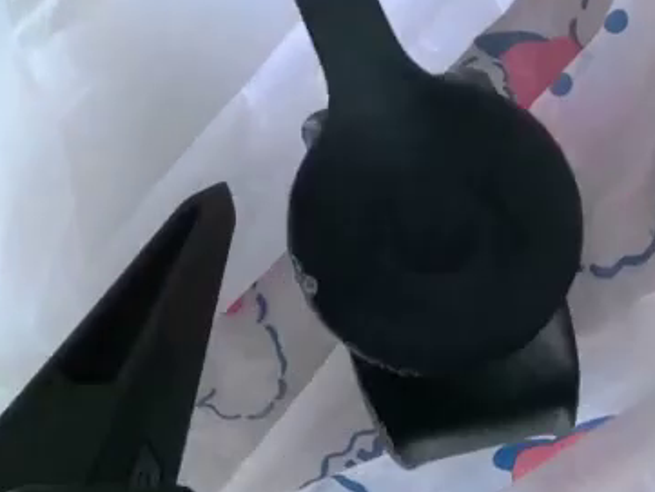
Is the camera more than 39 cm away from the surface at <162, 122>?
No

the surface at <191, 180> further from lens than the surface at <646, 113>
Yes

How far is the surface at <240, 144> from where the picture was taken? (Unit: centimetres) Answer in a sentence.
The estimated depth of the surface at <240, 144> from the camera is 18.5 cm.

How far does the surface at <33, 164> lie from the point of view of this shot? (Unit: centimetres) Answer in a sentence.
Along the camera's viewing axis, the surface at <33, 164> is 17.9 cm out.

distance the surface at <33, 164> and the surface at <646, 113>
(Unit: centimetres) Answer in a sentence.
The 3D distance between the surface at <33, 164> and the surface at <646, 113> comes to 17.7 cm.

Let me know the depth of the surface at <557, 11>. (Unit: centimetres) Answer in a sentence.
The depth of the surface at <557, 11> is 16.2 cm.

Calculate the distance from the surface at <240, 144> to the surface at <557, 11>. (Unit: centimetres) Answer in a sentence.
The vector from the surface at <240, 144> to the surface at <557, 11> has a length of 10.2 cm.

